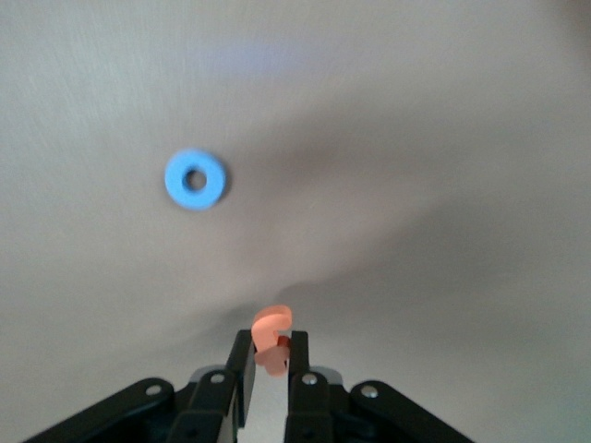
deeper of pixel (227,428) and pixel (65,93): Pixel (65,93)
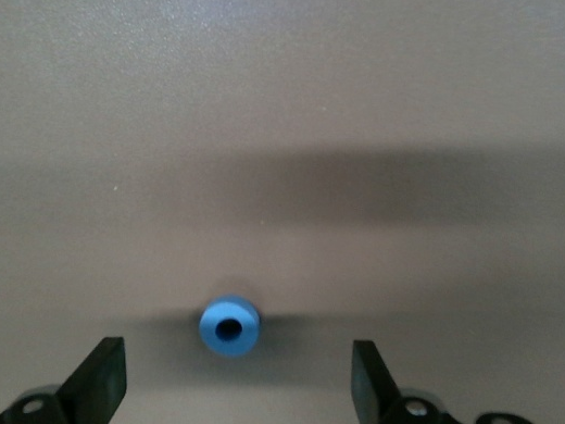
deeper of pixel (476,360) and pixel (92,74): Pixel (476,360)
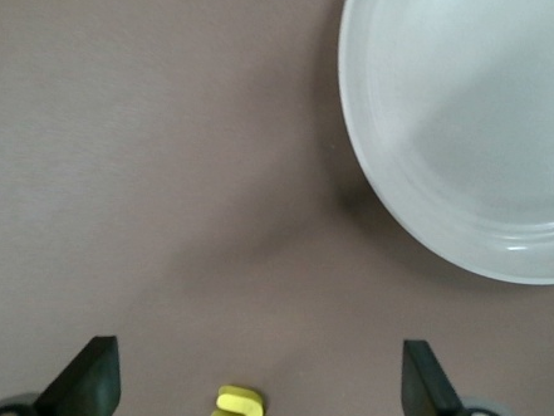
deeper of pixel (327,387) and pixel (53,117): Pixel (327,387)
